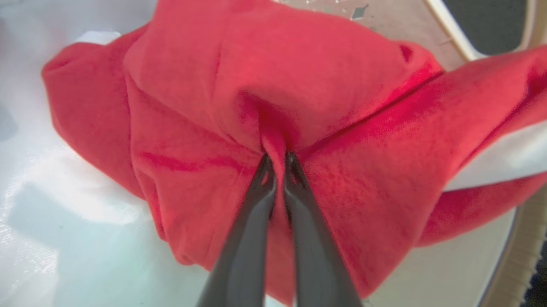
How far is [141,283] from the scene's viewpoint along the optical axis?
129 millimetres

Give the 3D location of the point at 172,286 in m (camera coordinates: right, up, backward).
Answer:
(-0.067, -0.092, -0.133)

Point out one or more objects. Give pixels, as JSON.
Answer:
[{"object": "clothing", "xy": [342, 85]}]

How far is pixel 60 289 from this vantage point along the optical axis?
11.3cm

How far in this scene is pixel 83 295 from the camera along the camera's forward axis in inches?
4.67

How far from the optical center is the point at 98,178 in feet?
0.405

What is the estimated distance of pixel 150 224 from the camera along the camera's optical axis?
0.135m

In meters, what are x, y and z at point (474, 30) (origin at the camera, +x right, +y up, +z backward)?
(0.211, 0.123, -0.209)

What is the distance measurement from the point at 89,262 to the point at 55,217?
35 millimetres

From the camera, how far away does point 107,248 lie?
127mm

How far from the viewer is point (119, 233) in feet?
0.426

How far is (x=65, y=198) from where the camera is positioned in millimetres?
114
